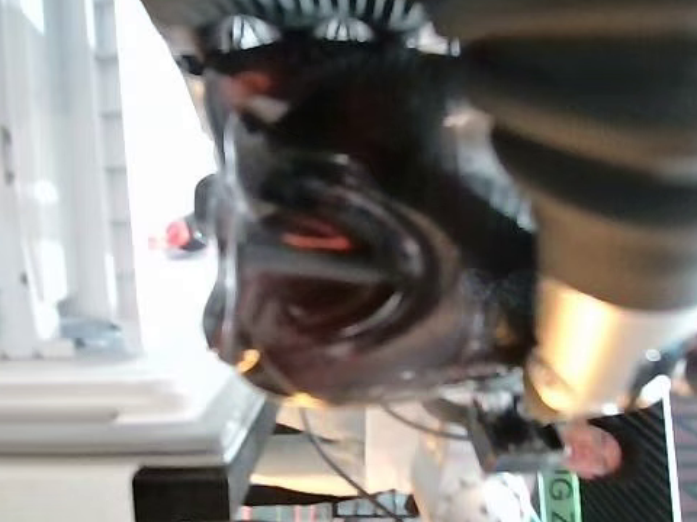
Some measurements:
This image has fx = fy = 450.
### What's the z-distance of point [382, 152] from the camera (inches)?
4 in

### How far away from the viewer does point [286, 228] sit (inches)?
4 in

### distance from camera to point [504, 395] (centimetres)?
22 cm

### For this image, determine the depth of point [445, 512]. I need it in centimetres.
24 cm

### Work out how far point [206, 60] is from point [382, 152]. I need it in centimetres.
4 cm

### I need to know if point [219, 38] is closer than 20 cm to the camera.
yes

